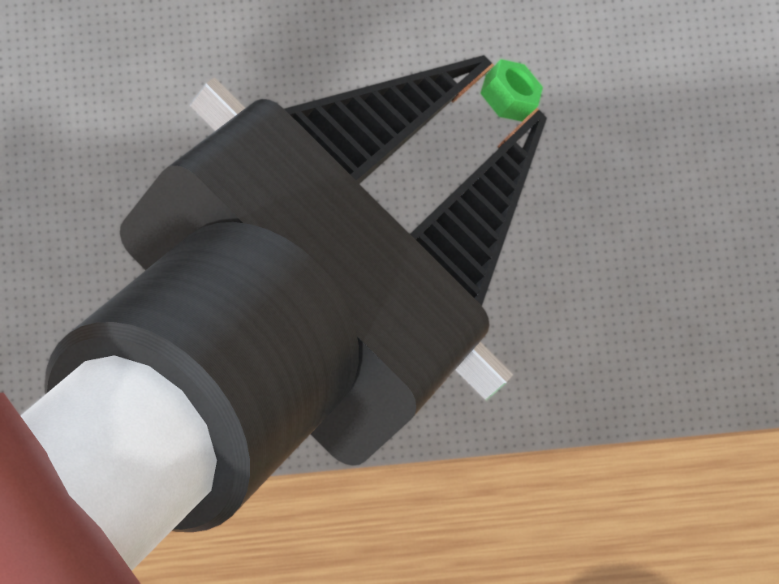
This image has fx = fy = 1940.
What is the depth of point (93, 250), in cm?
184.5
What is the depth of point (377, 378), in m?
0.56
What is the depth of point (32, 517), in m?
0.45
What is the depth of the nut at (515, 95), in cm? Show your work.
True size ≈ 2.1 cm
Endpoints: (492, 69), (531, 112)
Apparent size = √((531 - 492)² + (112 - 69)²) = 58 px
Distance from the camera = focal length × true size / apparent size = 1940 × 2.1 / 58 = 70.2 cm
